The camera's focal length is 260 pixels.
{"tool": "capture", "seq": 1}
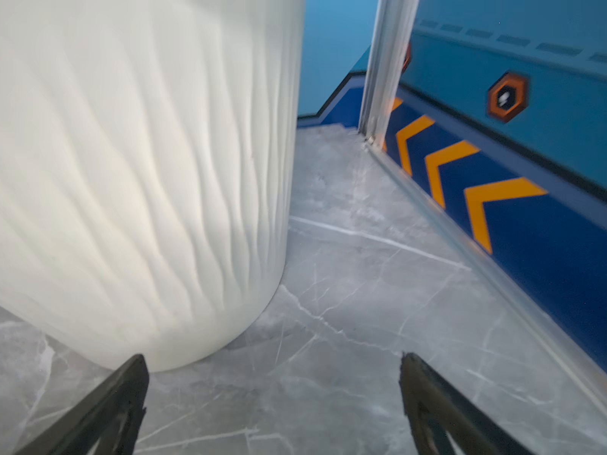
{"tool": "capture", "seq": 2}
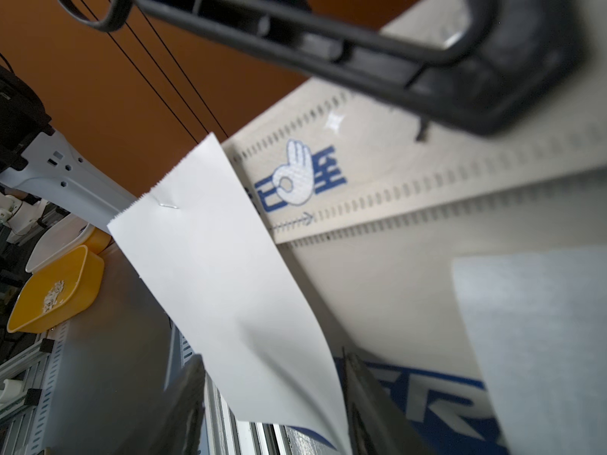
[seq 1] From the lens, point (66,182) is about 2.8 inches away.
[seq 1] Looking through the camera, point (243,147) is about 4.2 inches away.
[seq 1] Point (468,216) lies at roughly 14.5 inches from the camera.
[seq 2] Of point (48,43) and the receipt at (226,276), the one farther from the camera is point (48,43).
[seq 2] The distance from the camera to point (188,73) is 20.6 inches.
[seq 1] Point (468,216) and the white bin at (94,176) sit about 16.0 inches from each other.
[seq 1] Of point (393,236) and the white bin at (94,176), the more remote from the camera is point (393,236).
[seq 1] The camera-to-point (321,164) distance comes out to 15.6 inches.
